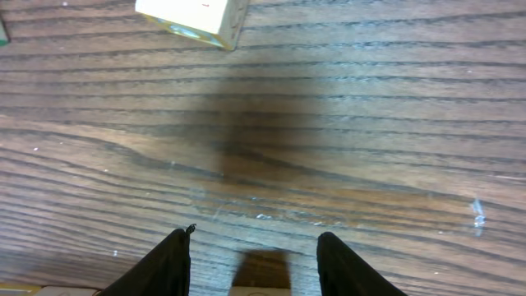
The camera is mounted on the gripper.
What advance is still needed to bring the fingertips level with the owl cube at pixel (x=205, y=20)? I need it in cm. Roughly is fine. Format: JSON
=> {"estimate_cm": 2}
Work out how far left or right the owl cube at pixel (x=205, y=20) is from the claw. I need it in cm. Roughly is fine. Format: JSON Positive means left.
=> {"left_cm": 2}
